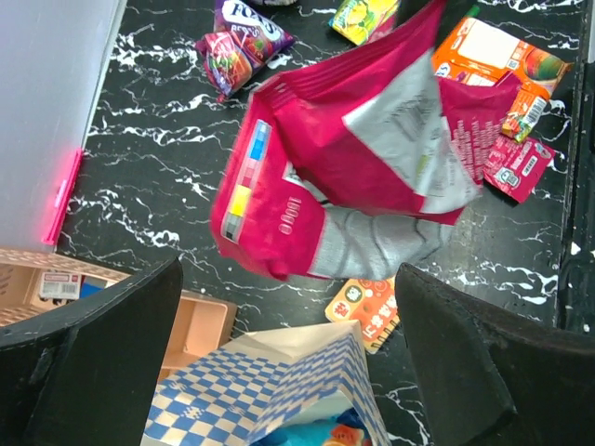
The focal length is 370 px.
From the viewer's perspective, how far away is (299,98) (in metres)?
0.147

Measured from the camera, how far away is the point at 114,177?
1.862 ft

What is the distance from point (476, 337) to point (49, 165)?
637 millimetres

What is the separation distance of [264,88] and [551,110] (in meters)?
0.494

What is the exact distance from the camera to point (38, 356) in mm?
67

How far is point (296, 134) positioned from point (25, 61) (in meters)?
0.538

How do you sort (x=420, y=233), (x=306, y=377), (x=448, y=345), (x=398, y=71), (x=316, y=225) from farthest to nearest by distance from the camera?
1. (x=306, y=377)
2. (x=420, y=233)
3. (x=316, y=225)
4. (x=398, y=71)
5. (x=448, y=345)

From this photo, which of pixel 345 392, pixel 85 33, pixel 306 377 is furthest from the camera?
pixel 85 33

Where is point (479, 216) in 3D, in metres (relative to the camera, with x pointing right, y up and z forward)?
(0.244, 0.012, 0.468)

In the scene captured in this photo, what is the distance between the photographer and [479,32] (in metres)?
0.484

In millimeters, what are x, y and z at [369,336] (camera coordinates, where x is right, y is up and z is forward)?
(99, -139, 454)

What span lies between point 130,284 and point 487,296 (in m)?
0.454

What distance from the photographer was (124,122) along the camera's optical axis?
0.583 meters

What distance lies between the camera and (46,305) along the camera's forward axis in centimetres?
53.7

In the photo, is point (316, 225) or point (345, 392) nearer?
point (316, 225)

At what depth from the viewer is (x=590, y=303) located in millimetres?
431

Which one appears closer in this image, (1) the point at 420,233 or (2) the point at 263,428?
(2) the point at 263,428

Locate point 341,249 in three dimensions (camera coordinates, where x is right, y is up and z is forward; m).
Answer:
(0.024, -0.011, 0.174)

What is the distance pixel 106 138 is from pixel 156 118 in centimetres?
9.0

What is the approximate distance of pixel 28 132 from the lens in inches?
20.30

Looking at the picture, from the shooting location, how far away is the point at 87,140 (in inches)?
23.14

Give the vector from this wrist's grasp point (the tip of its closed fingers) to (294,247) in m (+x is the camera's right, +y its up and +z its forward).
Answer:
(0.003, 0.009, 0.007)

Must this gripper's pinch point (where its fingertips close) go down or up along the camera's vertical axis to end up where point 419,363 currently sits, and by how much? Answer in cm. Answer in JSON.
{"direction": "down", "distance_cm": 2.7}

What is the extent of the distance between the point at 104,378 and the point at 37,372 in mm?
26

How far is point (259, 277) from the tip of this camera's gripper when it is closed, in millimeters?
358

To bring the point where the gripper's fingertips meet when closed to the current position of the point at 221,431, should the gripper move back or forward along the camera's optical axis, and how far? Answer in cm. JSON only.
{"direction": "forward", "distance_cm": 7.3}

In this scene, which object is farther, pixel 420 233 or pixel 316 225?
pixel 420 233
